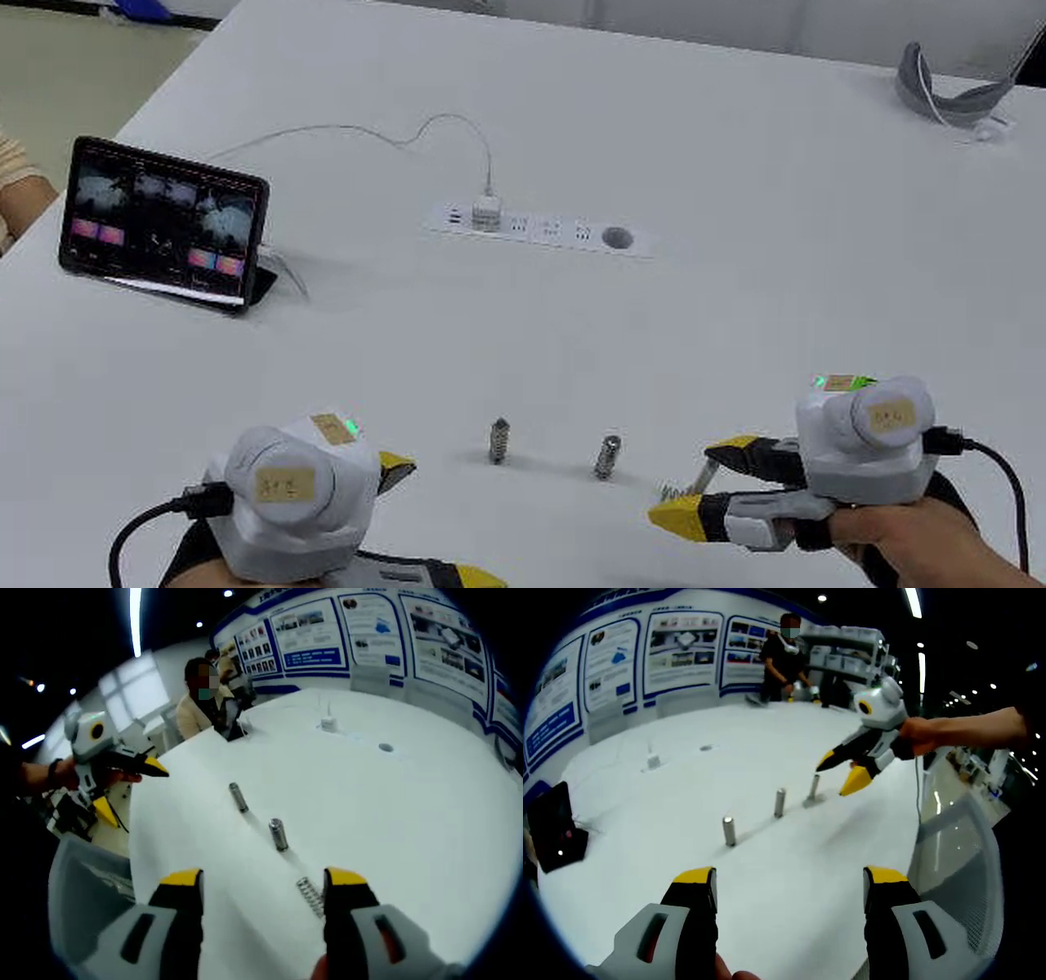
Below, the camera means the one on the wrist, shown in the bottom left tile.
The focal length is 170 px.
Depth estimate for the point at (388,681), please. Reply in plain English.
Around 109.8 centimetres.
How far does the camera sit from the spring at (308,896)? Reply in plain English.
Its depth is about 16.2 centimetres.
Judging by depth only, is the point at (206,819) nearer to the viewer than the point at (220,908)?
No.
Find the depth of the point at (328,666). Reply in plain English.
Looks like 171.6 centimetres.
